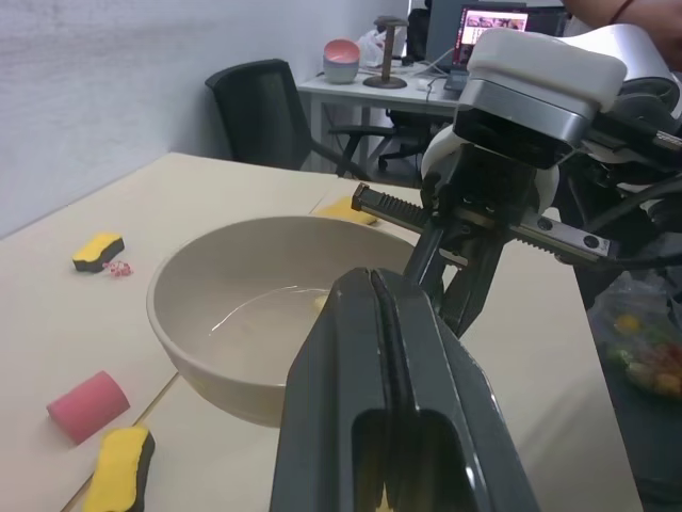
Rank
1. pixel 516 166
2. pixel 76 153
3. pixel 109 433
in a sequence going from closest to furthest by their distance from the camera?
pixel 516 166, pixel 109 433, pixel 76 153

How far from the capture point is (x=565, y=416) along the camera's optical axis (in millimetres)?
389

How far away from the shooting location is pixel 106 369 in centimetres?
41.5

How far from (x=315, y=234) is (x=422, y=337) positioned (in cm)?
17.6

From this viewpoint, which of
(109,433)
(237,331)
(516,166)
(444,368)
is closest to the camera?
(444,368)

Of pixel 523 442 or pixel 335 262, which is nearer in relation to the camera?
pixel 335 262

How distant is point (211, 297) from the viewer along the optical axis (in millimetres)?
215

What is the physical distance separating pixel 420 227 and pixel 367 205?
0.091 feet

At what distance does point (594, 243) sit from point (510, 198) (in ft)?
0.12

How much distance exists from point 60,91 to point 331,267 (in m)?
0.73

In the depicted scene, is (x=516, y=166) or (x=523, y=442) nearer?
(x=516, y=166)

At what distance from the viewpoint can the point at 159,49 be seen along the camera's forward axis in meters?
0.89

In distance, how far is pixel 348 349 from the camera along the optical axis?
0.07m

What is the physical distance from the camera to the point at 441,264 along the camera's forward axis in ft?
0.56

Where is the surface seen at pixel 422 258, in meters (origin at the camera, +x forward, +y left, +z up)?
(0.166, -0.033, -0.001)

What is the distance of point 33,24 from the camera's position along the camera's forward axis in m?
0.66

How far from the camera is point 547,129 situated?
0.404 ft

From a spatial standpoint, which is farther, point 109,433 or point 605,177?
point 109,433

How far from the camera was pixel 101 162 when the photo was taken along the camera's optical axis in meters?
0.82

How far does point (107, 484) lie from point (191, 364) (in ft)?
0.77

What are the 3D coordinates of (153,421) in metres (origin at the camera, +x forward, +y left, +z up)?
(0.368, 0.163, -0.145)

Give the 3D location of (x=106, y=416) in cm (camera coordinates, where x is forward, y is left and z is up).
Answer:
(36.6, 20.4, -14.0)

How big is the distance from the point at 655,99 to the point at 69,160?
84.9cm
